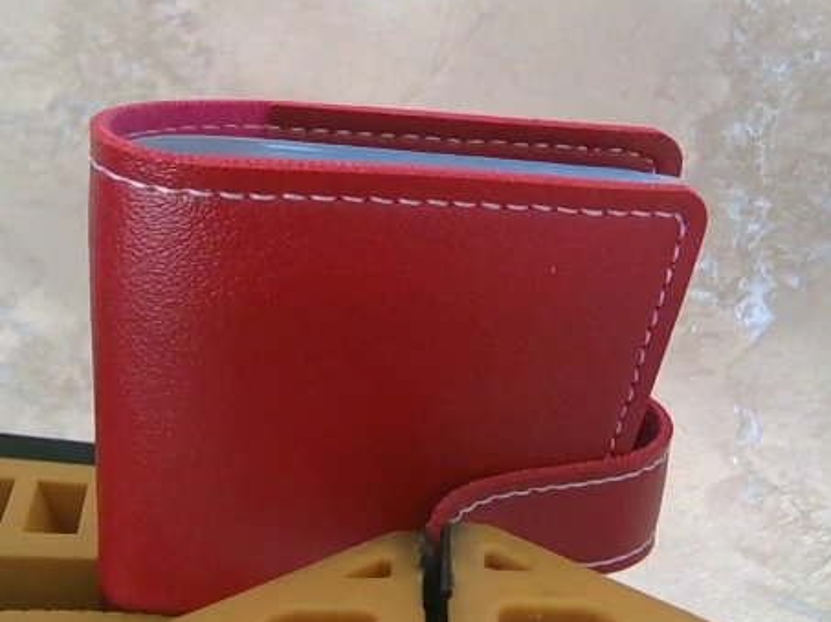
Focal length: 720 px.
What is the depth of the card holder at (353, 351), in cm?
8.7
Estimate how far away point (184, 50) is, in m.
0.361
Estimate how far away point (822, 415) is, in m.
0.260
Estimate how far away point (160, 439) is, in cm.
8.5
